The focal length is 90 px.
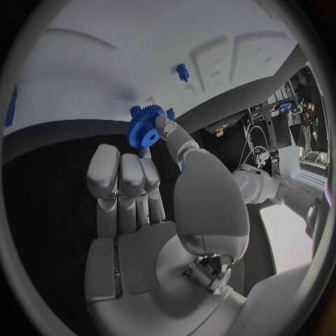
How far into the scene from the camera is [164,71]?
0.103m

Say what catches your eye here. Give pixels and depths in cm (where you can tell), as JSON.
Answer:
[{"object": "board", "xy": [106, 63]}, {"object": "gear", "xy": [145, 129], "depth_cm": 11.7}, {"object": "small blue peg", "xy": [182, 70], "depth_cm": 9.9}]

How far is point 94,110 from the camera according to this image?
11.1 cm

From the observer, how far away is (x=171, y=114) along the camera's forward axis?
21.1 centimetres

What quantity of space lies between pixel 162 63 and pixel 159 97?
0.067 m

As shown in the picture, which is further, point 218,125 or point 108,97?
point 218,125

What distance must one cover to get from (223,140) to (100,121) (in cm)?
281.2

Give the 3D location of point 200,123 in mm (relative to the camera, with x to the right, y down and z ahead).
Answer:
(199, -201, 487)

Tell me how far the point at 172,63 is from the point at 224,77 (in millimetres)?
118

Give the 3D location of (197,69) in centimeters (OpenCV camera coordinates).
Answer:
(5.0, -12.0, 10.9)

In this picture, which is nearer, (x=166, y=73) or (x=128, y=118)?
(x=166, y=73)

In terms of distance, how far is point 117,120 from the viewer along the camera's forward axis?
0.169m

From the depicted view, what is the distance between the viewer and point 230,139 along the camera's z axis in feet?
7.063

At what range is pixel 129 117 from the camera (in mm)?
181

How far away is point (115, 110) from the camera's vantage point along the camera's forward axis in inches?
5.46

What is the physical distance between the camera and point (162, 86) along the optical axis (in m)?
0.131

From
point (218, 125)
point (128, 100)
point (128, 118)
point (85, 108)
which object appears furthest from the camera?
point (218, 125)

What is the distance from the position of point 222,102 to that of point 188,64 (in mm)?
256
